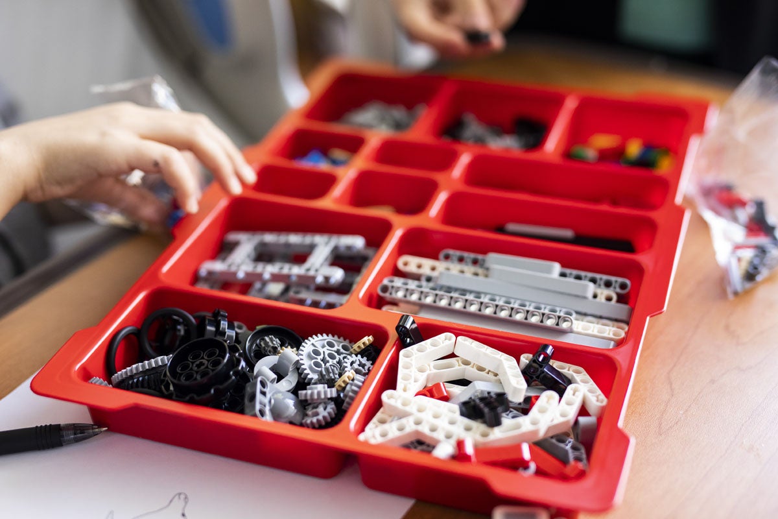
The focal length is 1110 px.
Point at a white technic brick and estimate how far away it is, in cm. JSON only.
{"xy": [577, 378], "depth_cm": 51.2}
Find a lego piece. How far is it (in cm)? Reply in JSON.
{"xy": [506, 326], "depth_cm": 54.9}
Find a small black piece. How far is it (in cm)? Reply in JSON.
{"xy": [203, 372], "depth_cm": 50.1}
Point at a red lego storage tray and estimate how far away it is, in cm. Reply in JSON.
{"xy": [419, 225], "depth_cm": 61.2}
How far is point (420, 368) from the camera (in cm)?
51.8
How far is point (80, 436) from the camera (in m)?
0.51
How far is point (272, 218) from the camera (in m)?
0.65
